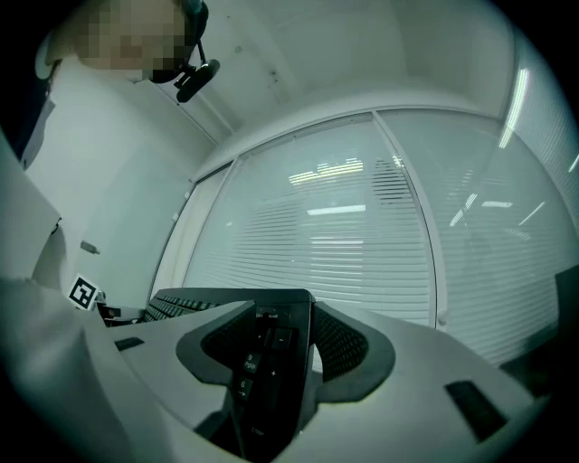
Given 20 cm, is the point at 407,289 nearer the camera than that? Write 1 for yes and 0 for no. 0
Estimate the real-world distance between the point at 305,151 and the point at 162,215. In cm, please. roughly 175.0 cm
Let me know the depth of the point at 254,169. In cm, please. 97.6 cm from the camera.
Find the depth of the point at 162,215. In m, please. About 1.317 m.
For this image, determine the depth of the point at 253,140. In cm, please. 120.9 cm or so.
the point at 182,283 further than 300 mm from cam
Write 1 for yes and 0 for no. 1
